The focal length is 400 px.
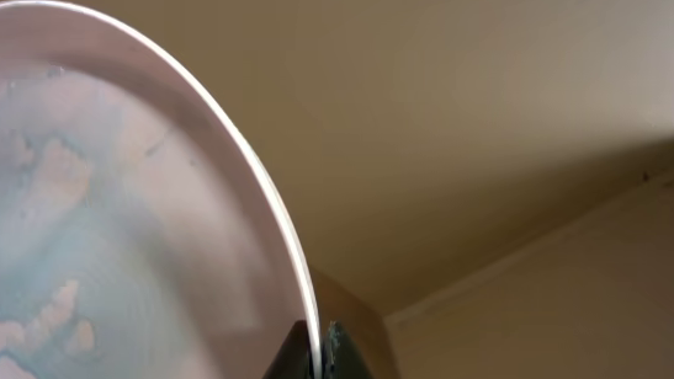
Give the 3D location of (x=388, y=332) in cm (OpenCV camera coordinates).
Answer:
(11.9, 33.5, 93.5)

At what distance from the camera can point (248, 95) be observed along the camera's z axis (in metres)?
0.55

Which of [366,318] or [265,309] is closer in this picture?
[265,309]

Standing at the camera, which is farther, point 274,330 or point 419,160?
point 419,160

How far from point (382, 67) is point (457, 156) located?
0.23 meters

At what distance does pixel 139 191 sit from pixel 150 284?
0.089 ft

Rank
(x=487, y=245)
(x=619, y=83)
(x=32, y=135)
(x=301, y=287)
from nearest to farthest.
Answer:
(x=301, y=287)
(x=32, y=135)
(x=619, y=83)
(x=487, y=245)

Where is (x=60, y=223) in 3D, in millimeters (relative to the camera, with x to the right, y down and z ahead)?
(-84, 10, 116)

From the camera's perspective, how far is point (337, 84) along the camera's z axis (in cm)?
56.0

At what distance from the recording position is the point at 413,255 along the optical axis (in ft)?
2.76

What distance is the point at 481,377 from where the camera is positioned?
79.4cm

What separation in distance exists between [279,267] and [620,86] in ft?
2.48

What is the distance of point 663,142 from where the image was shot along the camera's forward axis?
76.3 centimetres

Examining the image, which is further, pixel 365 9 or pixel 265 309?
pixel 365 9

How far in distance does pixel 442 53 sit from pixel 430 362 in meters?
0.63

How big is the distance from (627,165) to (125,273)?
36.21 inches

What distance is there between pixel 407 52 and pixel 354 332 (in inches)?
21.89

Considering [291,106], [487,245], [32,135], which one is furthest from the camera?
[487,245]

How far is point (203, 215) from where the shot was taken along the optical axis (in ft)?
0.34

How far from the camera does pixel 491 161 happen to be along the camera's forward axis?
71.5 centimetres

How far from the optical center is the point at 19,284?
0.12 metres

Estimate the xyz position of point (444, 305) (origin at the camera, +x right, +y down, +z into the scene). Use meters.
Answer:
(0.239, 0.262, 0.906)

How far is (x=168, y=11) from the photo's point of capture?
0.46 metres
